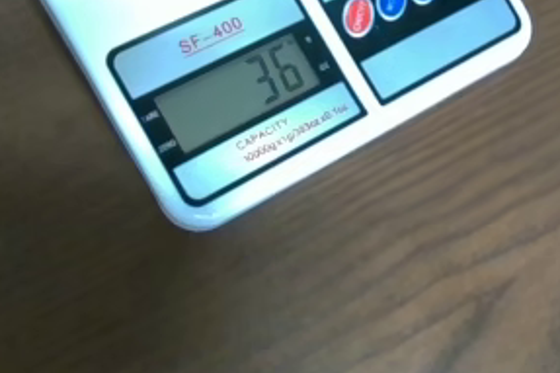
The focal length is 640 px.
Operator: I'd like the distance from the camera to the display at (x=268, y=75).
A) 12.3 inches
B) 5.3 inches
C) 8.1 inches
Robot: C) 8.1 inches
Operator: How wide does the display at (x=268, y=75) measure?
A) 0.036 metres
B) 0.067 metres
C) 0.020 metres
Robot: C) 0.020 metres
